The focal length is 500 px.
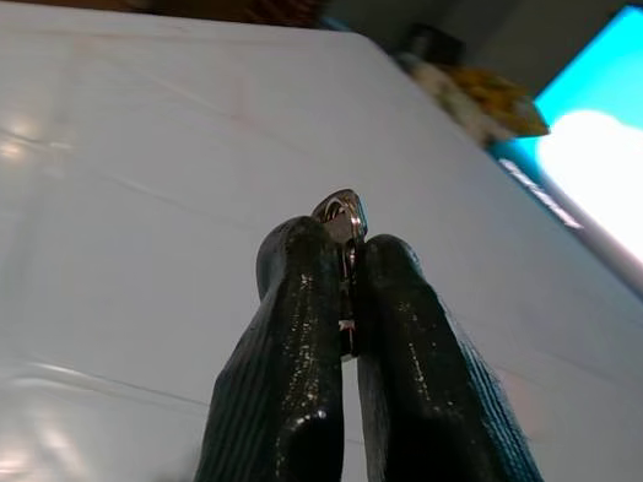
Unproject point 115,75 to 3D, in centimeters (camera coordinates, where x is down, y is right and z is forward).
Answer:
(-10.8, -13.4, 32.1)

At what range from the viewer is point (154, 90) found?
1.092 ft

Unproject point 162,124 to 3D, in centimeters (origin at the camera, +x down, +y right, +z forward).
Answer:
(-7.4, -10.1, 31.3)

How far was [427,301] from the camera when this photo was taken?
74mm

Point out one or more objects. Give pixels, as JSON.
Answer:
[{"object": "small silver key ring", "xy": [341, 214]}]

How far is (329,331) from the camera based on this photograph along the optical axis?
0.069 m

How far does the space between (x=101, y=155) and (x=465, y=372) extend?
0.250m

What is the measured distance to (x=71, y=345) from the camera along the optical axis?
185mm

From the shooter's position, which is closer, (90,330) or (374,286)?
(374,286)

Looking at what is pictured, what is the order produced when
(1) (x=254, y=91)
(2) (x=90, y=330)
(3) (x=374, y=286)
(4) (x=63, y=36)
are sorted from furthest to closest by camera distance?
1. (1) (x=254, y=91)
2. (4) (x=63, y=36)
3. (2) (x=90, y=330)
4. (3) (x=374, y=286)

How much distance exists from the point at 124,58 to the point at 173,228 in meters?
0.158

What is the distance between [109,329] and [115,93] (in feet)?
0.571

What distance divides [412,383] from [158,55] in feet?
1.208

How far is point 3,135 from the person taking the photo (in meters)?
0.236

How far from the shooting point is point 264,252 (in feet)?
0.322

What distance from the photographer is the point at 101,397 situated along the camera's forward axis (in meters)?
0.177

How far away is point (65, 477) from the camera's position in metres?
0.154

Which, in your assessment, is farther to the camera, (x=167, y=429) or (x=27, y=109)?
(x=27, y=109)
